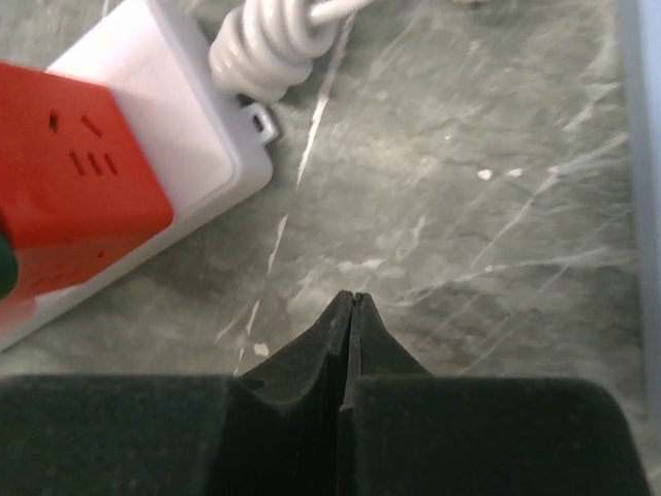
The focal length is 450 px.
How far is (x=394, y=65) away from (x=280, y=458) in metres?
0.152

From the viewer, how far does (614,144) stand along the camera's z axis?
146 millimetres

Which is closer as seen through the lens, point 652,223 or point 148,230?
point 652,223

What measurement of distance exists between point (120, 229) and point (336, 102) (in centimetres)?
9.0

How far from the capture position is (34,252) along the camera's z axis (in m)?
0.124

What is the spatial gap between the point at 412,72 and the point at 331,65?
3.2 centimetres

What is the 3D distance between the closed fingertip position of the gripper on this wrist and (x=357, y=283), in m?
0.036

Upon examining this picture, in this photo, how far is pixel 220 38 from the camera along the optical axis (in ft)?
0.512

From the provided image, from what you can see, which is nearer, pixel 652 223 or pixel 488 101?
pixel 652 223

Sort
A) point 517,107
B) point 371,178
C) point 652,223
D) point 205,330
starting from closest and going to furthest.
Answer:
point 652,223 < point 517,107 < point 371,178 < point 205,330

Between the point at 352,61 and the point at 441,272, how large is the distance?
0.290 ft

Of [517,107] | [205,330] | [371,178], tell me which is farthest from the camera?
[205,330]

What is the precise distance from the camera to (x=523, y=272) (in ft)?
0.534

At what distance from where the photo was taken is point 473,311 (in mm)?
171

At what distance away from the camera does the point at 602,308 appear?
0.155 metres

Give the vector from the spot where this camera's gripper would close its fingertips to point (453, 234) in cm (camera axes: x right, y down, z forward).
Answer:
(4.0, -2.3, 2.0)

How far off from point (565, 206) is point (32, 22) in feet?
0.811

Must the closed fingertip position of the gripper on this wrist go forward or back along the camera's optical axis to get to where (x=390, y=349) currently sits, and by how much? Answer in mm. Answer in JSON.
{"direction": "back", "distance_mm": 56}

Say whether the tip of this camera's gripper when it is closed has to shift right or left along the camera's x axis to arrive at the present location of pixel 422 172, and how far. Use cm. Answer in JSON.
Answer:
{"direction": "right", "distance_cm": 2.8}

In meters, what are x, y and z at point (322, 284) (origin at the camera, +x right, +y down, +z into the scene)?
(-0.003, 0.015, 0.190)

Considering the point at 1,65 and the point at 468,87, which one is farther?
the point at 468,87

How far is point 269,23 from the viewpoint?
0.141 metres

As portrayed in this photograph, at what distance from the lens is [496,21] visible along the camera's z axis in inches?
6.02

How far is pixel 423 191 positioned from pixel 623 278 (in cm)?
7.9

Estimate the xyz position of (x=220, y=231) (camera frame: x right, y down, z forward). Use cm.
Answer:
(-4.8, -0.7, 20.2)

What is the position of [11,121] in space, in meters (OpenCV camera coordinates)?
(-0.087, -0.035, 0.130)

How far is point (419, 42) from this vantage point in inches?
6.40
